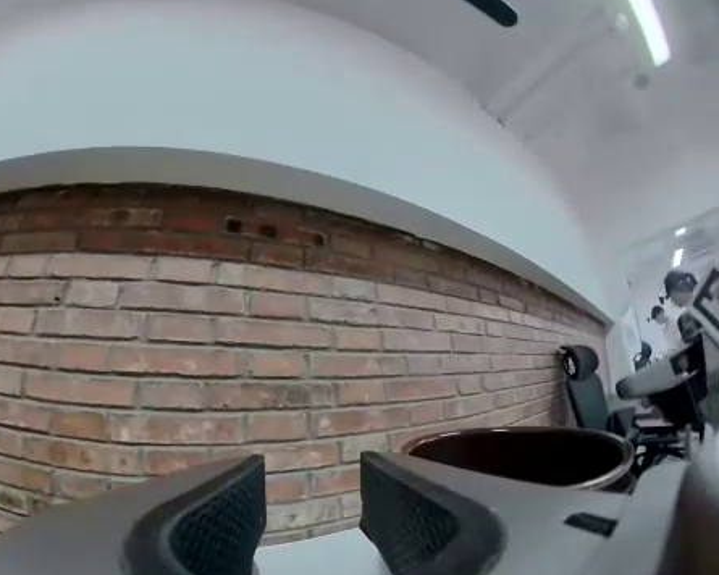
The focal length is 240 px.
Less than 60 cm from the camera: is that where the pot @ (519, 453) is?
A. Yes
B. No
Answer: A. Yes
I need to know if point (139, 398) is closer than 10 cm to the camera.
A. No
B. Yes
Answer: A. No
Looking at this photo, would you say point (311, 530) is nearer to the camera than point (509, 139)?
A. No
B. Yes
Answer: B. Yes
